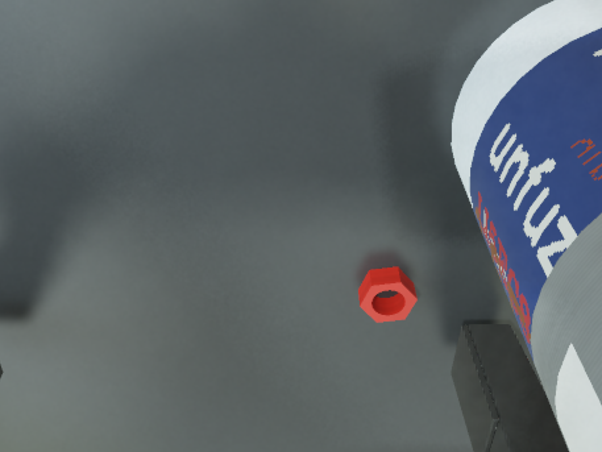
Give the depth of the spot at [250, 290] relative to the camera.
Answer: 5.2 inches
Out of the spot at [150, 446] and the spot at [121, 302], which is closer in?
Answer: the spot at [121, 302]
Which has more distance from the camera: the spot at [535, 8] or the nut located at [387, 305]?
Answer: the nut located at [387, 305]
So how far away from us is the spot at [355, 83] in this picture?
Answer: 4.2 inches
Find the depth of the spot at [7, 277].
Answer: 5.1 inches
